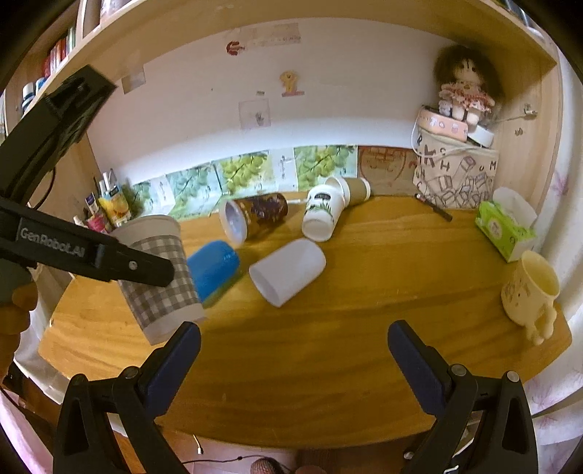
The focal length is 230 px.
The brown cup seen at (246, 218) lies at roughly 14.3 in from the camera.
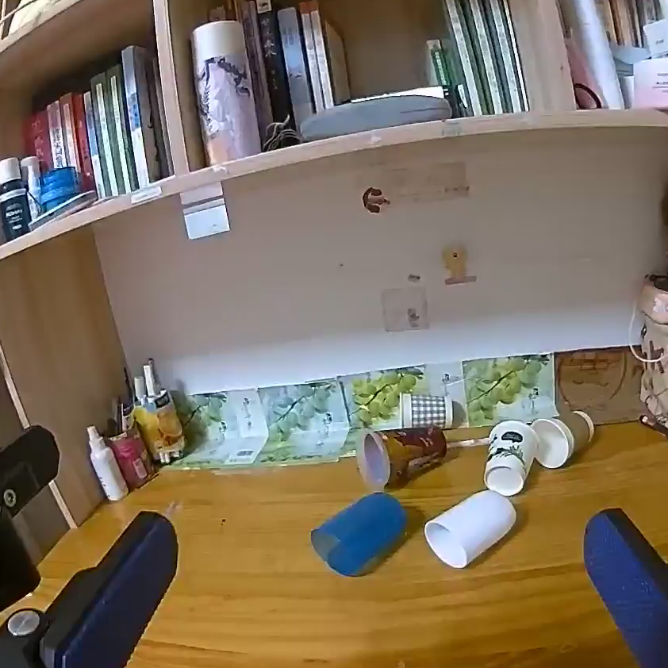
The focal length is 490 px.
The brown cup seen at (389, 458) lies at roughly 26.0 in from the camera.
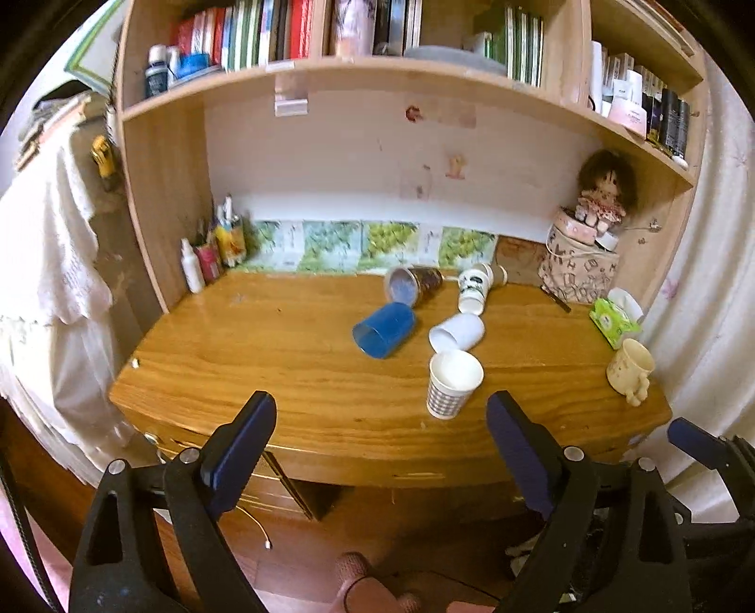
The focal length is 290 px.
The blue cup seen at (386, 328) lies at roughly 18.3 in from the camera.
